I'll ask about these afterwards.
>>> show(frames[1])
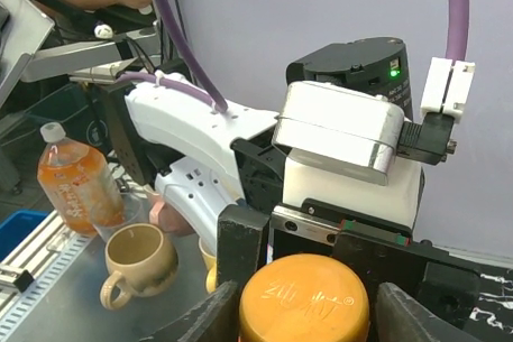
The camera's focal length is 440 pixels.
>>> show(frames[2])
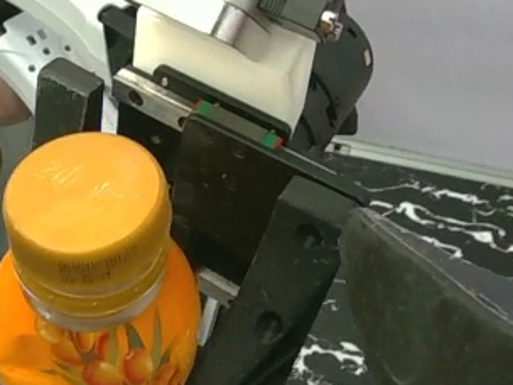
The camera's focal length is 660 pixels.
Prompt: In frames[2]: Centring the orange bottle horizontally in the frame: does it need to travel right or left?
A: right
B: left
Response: A: right

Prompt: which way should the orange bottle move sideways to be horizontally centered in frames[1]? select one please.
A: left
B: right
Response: B: right

